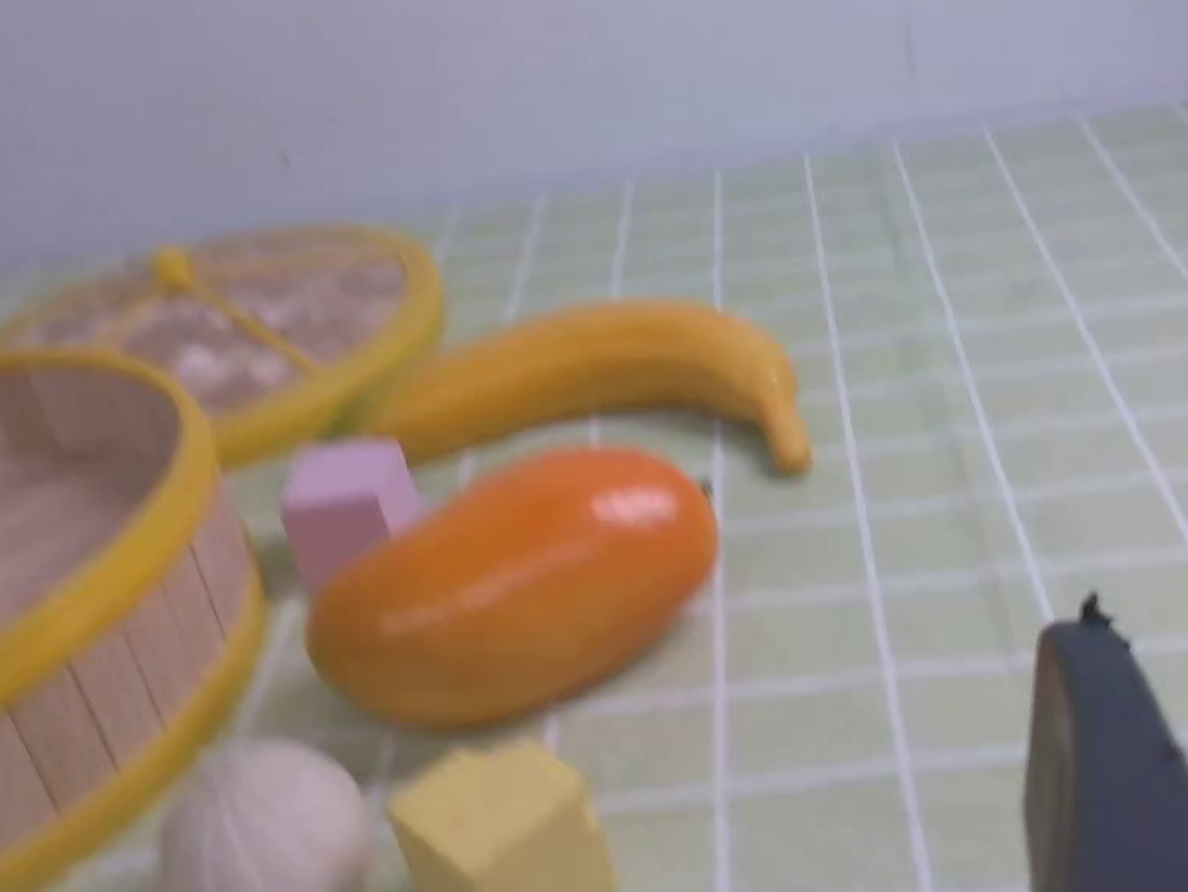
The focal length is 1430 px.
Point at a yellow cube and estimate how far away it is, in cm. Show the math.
Position in the image: (493, 815)
Endpoints: (410, 873), (592, 810)
Size in the image = sqrt((592 - 410)^2 + (873 - 810)^2) = 193 px
Actual size: about 4.6 cm
Depth = focal length * actual size / size in the image = 1430 * 4.6 / 193 = 34.1 cm
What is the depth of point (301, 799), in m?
0.342
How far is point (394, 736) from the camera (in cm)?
40.9
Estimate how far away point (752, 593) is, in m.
0.437
